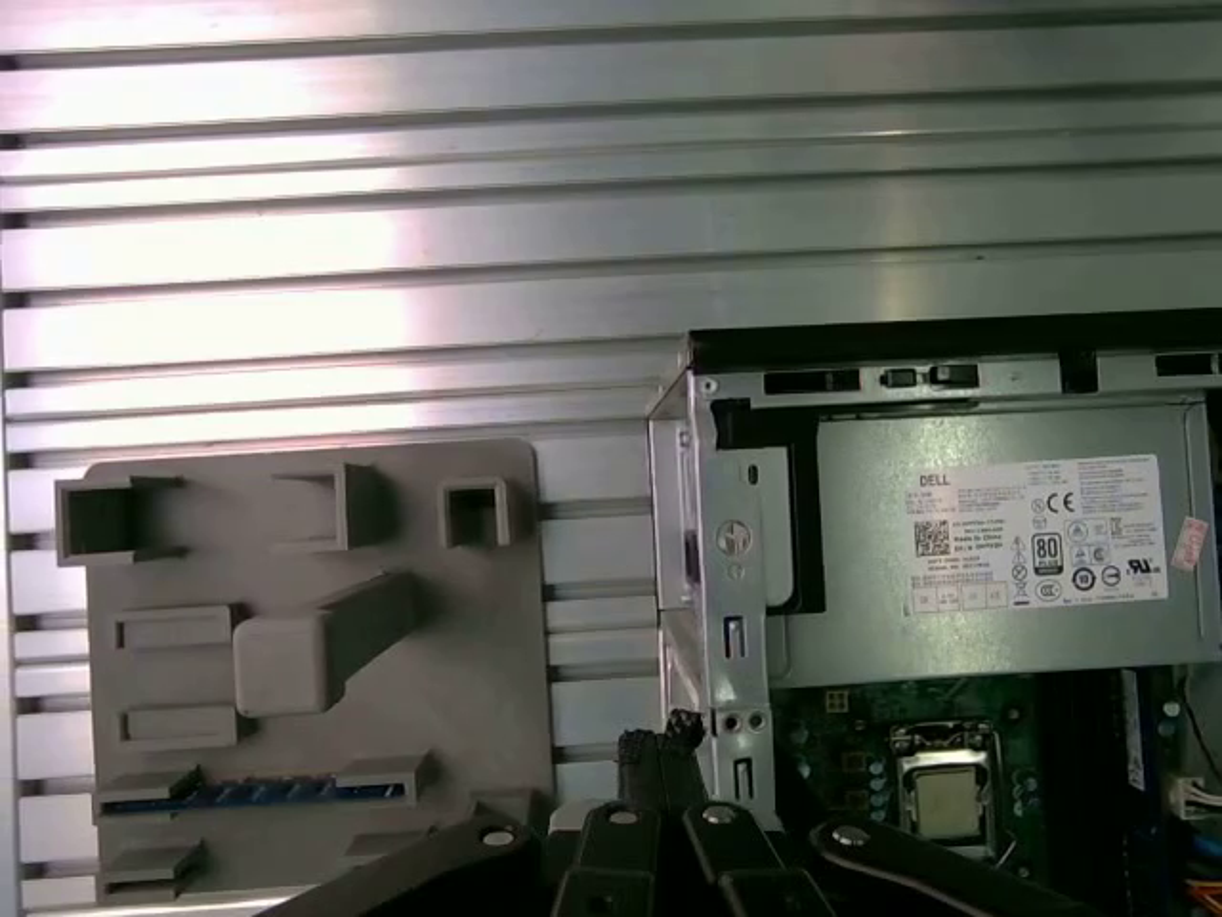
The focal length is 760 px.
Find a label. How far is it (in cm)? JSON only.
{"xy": [1033, 533], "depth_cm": 21.9}
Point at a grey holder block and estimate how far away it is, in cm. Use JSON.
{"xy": [294, 663], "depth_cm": 22.5}
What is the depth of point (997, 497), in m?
0.22
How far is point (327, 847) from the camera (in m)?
0.36
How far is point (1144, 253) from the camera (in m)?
0.38
